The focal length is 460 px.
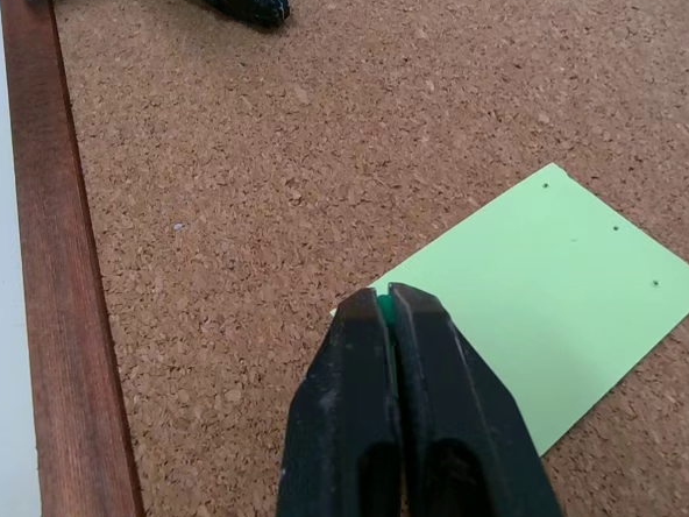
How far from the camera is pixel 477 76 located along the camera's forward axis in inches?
5.75

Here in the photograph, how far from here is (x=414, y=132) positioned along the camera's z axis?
136 millimetres

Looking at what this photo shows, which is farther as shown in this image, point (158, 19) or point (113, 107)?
point (158, 19)

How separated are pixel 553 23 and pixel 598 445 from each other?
0.450 ft

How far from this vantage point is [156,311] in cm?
11.1

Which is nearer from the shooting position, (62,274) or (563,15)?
(62,274)

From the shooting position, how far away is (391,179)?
12.8 centimetres

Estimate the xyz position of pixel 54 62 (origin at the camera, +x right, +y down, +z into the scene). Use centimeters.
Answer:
(-10.2, -6.9, 15.6)

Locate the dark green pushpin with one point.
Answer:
[384, 309]

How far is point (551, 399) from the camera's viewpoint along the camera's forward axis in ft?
0.324

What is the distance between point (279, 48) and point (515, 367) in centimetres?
12.6

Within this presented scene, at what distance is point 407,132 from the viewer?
0.136 meters

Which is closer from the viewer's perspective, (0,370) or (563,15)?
(0,370)

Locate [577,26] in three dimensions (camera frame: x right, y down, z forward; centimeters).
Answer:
(8.1, -8.0, 15.7)

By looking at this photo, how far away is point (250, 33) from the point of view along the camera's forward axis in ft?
0.526

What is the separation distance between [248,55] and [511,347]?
12.5 centimetres

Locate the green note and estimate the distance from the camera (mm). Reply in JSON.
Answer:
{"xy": [533, 294], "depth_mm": 110}

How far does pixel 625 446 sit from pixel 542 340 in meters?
0.026

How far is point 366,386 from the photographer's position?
0.067 meters
